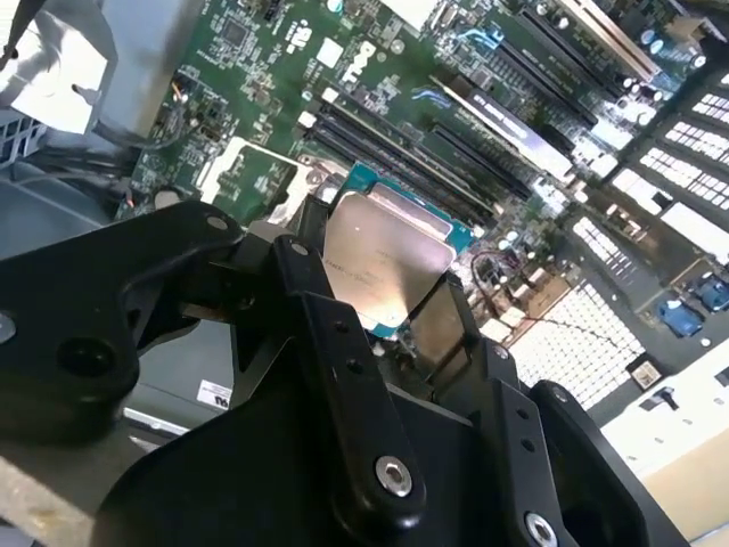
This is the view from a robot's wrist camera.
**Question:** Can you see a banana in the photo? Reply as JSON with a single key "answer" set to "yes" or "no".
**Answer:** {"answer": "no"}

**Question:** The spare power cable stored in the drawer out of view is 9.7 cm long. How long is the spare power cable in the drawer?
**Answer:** 9.7 cm

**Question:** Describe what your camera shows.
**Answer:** A black gripper holds a computer processor with a metal lid in front of a green circuit board inside an open computer case.

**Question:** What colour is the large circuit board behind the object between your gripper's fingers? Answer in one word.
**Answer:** Green

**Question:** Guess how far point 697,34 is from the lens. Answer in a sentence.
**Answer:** The distance from the camera to point 697,34 comes out to 10.0 in.

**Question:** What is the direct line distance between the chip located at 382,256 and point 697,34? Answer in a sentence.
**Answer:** Taking depth into account, the chip located at 382,256 and point 697,34 are 10.0 in apart.

